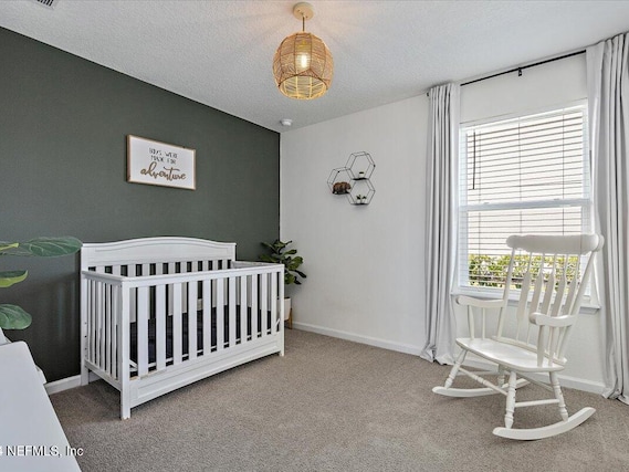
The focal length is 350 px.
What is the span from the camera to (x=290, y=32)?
2.18 meters

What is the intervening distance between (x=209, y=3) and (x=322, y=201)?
218 cm

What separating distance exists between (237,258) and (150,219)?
993 millimetres

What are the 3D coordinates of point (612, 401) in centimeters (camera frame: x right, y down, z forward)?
(186, 103, 218)

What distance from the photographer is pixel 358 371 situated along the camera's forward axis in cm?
271

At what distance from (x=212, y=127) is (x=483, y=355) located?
293 centimetres

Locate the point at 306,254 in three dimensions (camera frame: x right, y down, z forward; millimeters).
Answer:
(-87, 211, 3930)

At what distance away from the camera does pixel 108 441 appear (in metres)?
1.78

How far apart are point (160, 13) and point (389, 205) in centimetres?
226

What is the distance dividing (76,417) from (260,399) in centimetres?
104

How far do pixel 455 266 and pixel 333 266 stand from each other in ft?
4.16

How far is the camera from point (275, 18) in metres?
2.04

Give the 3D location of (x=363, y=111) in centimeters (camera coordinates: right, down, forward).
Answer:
(48, -123, 346)

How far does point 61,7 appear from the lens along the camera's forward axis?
1.95 m

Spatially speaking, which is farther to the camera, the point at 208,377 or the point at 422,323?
the point at 422,323

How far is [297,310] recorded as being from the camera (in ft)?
13.2

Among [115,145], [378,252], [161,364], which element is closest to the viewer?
[161,364]

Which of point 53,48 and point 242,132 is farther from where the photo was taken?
point 242,132

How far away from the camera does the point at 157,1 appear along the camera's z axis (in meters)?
1.90

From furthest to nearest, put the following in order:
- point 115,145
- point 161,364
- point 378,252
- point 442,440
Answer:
point 378,252 > point 115,145 > point 161,364 > point 442,440

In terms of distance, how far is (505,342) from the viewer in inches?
88.5

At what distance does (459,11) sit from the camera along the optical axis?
1.97m

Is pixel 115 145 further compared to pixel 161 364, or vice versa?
pixel 115 145
